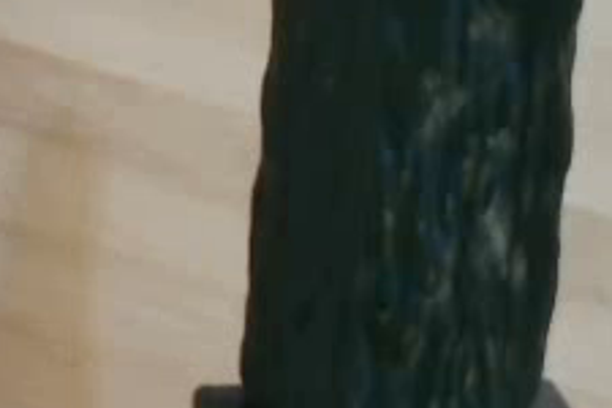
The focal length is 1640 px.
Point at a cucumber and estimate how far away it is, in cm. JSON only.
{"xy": [431, 137], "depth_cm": 15.4}
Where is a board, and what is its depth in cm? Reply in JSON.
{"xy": [17, 194], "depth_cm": 42.6}
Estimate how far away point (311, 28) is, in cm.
16.1
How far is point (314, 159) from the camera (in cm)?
16.0
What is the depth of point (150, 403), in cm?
40.3
